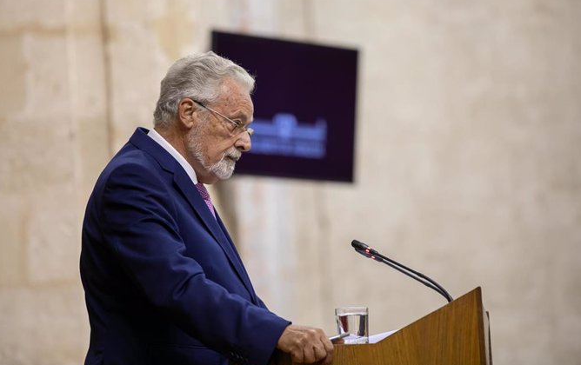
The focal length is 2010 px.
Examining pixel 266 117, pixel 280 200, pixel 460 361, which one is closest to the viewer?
pixel 460 361

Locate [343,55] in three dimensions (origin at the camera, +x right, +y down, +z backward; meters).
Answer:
(0.40, -0.95, -14.91)

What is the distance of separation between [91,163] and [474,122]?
863 cm

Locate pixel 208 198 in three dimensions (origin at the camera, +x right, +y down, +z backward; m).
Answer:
(-0.29, 0.06, -7.16)

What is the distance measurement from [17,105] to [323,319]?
678 cm

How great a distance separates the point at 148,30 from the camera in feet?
39.1

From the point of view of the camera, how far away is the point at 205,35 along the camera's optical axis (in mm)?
14799

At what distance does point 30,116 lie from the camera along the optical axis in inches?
432

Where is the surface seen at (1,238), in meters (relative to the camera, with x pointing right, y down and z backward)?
(-1.56, 0.30, -10.86)

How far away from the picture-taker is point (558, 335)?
19.0 m

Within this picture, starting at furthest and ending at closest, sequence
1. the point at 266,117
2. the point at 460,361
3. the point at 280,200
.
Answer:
the point at 280,200
the point at 266,117
the point at 460,361

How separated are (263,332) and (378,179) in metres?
12.8

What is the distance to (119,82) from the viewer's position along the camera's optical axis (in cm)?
1163

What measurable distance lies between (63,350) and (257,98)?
138 inches

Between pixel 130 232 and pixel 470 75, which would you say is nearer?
pixel 130 232

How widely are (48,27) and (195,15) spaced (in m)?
2.48

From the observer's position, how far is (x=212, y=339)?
573 cm

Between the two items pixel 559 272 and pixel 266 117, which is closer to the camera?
pixel 266 117

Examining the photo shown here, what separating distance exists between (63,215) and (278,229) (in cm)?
596

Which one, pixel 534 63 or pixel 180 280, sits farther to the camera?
pixel 534 63

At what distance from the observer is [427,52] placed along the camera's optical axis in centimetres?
1911

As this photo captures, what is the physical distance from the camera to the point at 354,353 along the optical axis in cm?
568

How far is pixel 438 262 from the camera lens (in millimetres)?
18576
